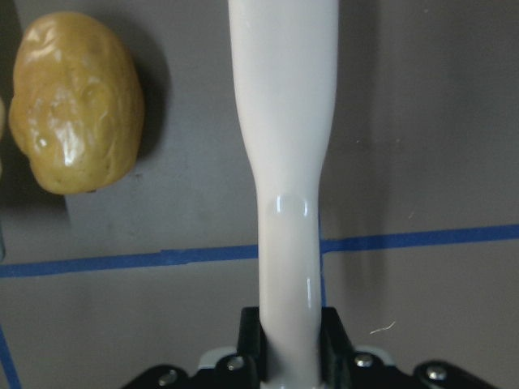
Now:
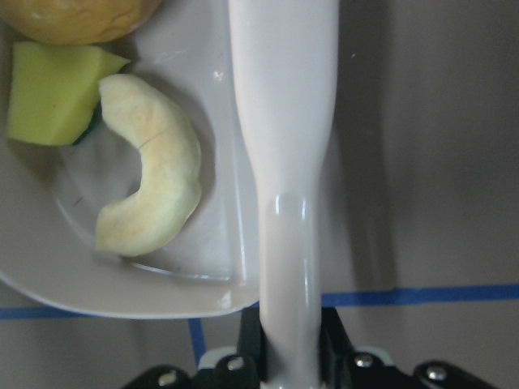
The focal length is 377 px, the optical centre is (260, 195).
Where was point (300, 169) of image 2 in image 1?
moved
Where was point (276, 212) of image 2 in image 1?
moved
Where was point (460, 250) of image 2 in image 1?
[219, 214]
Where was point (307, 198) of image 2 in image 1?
moved
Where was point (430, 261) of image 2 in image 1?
[195, 225]
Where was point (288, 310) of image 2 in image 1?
moved
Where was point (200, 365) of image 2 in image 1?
on the gripper
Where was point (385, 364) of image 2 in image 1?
on the gripper
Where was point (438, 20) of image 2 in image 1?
out of view
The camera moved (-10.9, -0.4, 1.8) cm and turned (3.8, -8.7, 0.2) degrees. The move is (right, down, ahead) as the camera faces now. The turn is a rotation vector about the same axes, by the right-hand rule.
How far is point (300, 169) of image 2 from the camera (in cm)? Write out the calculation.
In image 1: it moved, so can't triangulate
Depth ≈ 14.5 cm
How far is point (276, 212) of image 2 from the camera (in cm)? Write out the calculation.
In image 1: it moved, so can't triangulate
Depth ≈ 14.5 cm
